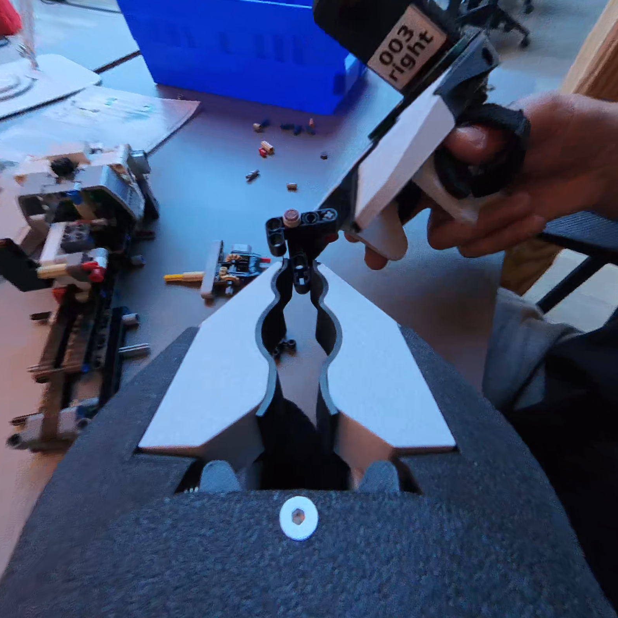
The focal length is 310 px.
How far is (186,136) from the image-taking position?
35.6 cm

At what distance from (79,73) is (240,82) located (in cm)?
26.2

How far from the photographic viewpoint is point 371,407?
7.3cm

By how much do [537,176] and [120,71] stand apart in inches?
22.34

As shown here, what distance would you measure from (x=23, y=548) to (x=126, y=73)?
0.598 m

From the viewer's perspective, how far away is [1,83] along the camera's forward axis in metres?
0.402

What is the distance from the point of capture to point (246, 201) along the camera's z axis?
29.3 cm

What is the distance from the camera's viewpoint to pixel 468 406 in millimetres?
74

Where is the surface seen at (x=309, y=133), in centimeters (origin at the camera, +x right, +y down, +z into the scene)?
(0.1, -20.6, 36.2)

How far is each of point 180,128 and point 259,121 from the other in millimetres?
94

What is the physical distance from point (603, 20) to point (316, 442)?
2.814 feet

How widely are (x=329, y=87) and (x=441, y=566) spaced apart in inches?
16.61

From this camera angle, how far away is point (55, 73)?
44.1 cm

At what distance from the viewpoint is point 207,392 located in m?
0.076

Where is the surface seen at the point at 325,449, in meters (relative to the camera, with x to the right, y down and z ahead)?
(0.009, 0.077, 0.174)

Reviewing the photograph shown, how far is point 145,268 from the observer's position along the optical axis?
0.246 m

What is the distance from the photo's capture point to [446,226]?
0.647ft

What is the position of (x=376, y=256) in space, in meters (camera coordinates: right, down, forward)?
(0.045, -0.035, 0.210)
